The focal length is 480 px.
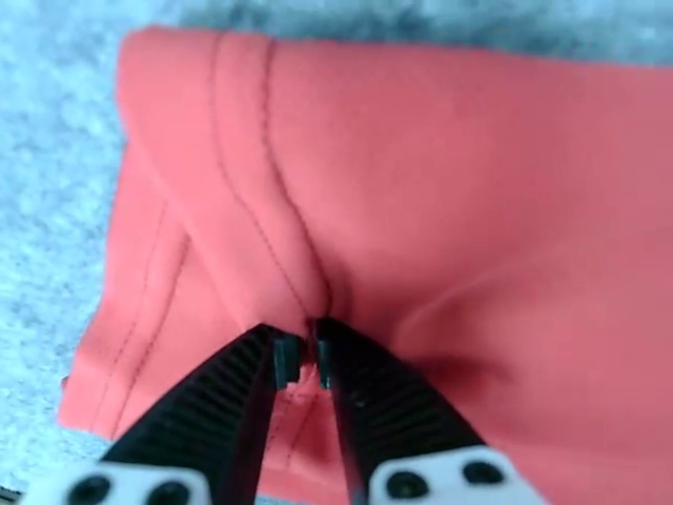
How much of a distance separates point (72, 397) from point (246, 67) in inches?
4.43

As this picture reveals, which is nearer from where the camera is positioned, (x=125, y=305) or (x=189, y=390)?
(x=189, y=390)

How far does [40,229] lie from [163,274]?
0.085ft

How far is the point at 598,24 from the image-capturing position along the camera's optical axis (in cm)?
6.2

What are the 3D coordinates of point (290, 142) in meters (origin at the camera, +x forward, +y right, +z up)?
(0.080, -0.006, 0.017)

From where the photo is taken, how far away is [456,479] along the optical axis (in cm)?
7.2

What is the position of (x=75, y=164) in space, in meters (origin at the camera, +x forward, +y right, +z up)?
(0.085, -0.044, 0.014)

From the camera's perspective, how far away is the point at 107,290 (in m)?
0.11

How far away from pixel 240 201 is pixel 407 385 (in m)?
0.05

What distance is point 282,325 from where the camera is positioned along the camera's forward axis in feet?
0.37

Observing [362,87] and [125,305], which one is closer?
[362,87]

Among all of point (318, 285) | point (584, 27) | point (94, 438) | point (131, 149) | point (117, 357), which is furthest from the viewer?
point (94, 438)

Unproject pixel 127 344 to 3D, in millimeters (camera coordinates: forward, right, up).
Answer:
(126, -51, -26)

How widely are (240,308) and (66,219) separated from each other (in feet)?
0.13

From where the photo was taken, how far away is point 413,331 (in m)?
0.11

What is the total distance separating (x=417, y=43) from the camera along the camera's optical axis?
6.6 centimetres

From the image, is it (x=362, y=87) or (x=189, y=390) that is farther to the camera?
(x=189, y=390)

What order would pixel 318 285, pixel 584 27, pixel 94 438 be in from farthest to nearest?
pixel 94 438
pixel 318 285
pixel 584 27

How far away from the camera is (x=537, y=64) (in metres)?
0.07

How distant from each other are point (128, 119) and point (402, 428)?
0.229 feet

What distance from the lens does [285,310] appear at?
0.359ft

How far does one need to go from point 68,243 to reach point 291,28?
0.220 ft

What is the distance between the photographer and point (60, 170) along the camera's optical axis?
0.284 ft
